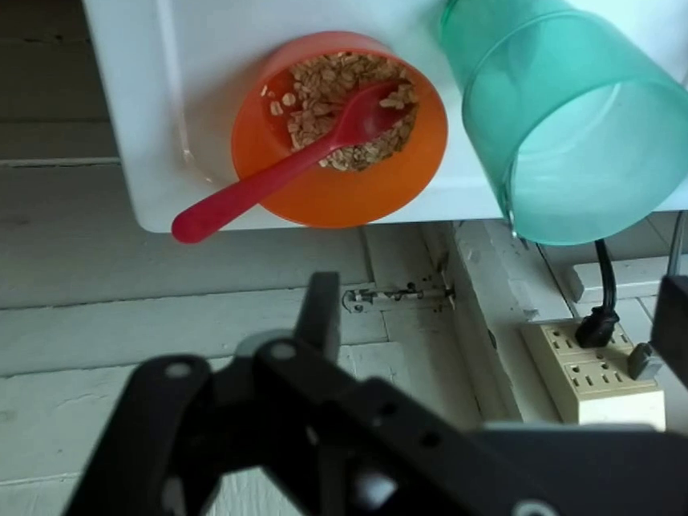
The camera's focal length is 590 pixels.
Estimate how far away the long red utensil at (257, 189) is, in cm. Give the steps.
True size ≈ 13.5 cm
Endpoints: (182, 242), (382, 104)
Size in pixels = sqrt((382 - 182)^2 + (242 - 104)^2) = 243 px
Depth = focal length * true size / size in pixels = 590 * 13.5 / 243 = 32.8 cm
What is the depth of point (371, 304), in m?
0.65
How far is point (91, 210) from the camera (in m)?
0.73
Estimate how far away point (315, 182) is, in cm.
37.0
